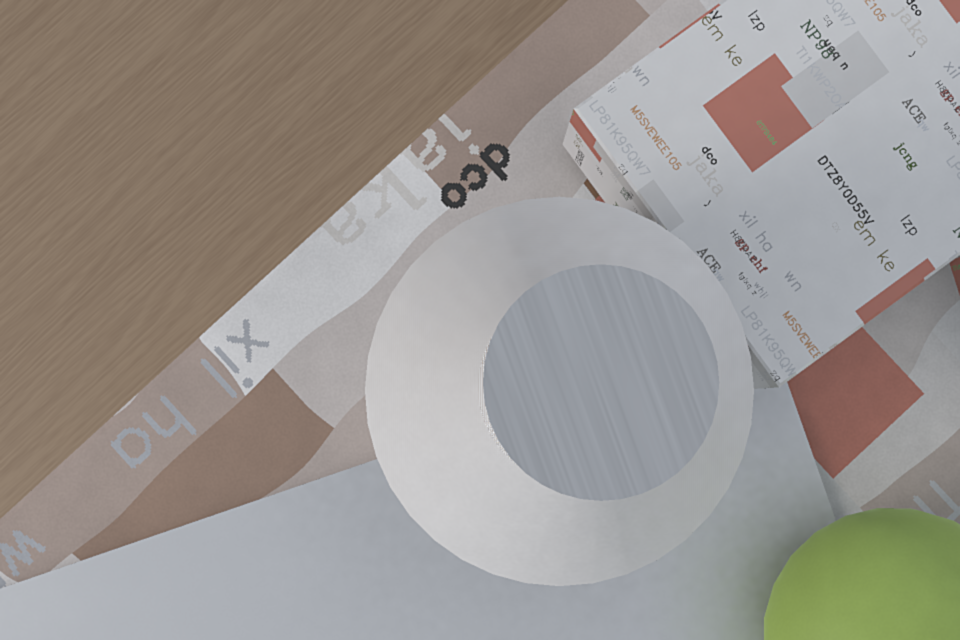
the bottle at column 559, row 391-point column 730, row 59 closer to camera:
the bottle at column 559, row 391
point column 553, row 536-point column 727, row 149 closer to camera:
point column 553, row 536
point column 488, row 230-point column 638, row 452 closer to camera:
point column 638, row 452
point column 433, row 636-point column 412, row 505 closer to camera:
point column 412, row 505
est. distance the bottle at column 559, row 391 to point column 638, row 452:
1.3 centimeters
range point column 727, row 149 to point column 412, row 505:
17.3 centimeters
